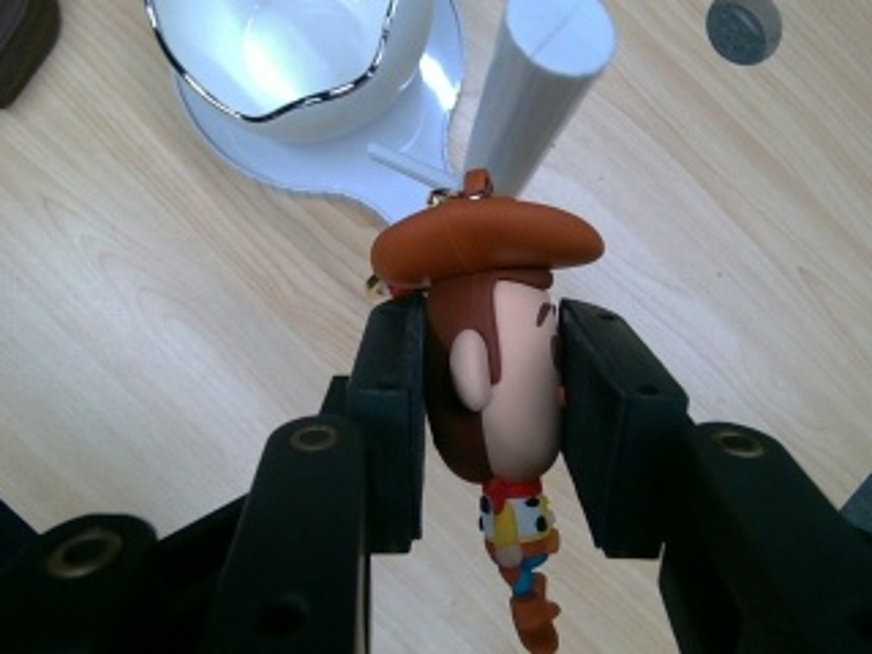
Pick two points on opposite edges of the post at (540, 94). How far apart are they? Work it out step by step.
Actual span ≈ 2.0 cm
Edges: (485, 79), (580, 105)
Span in pixels = √((580 - 485)² + (105 - 79)²) = 98 px
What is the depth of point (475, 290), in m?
0.10
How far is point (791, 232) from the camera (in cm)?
36.9
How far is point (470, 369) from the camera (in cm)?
9.2
